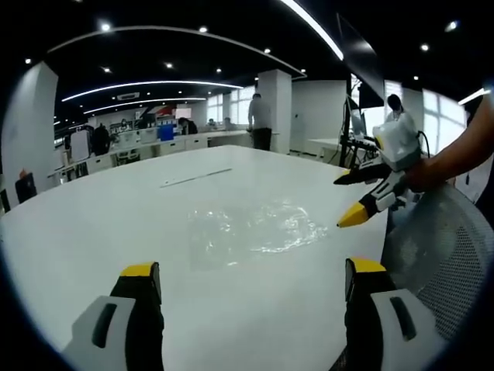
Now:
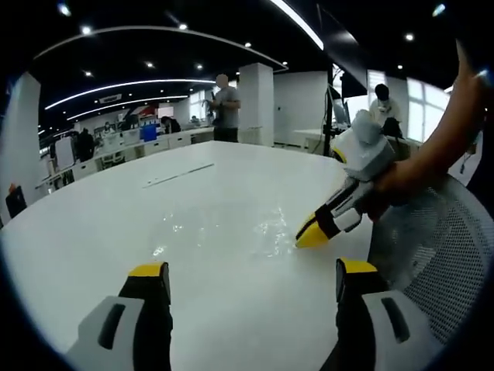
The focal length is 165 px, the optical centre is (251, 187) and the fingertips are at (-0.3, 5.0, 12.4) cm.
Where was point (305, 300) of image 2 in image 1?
[315, 303]
